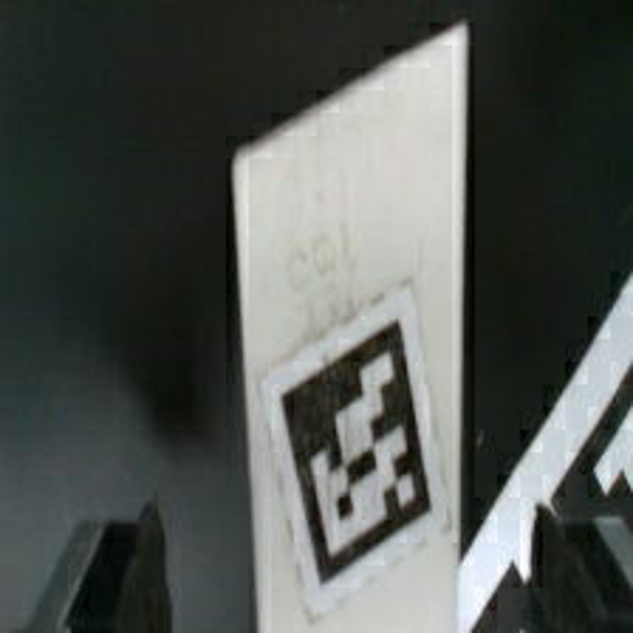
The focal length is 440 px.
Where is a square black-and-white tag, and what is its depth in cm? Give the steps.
Location: (351, 416)
Endpoints: (280, 468), (433, 437)
Span in pixels = √((433 − 280)² + (468 − 437)²) = 156 px
True span ≈ 2.5 cm
Distance = focal length × true span / span in pixels = 440 × 2.5 / 156 = 7.1 cm
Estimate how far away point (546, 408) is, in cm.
11.7
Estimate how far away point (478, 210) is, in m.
0.107
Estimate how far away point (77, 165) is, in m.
0.092
